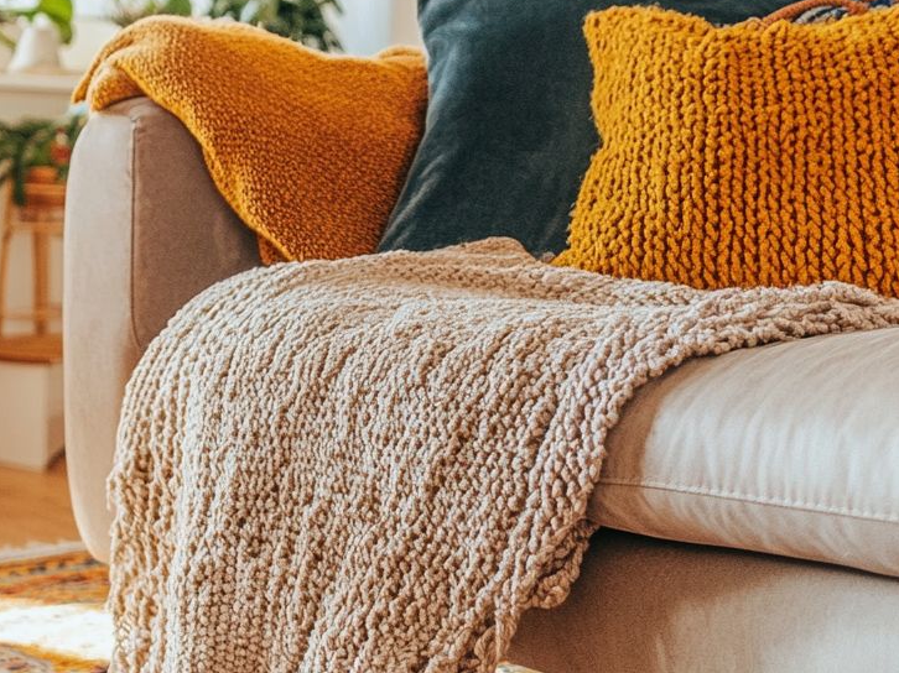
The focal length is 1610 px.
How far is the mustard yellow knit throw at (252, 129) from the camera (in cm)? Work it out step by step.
Opposite edges: (72, 100), (415, 151)
Actual span ≈ 35.5 cm
Span in pixels = √((415 − 72)² + (151 − 100)²) = 347 px
Depth = focal length × actual span ÷ span in pixels = 1610 × 35.5 ÷ 347 = 164.7 cm
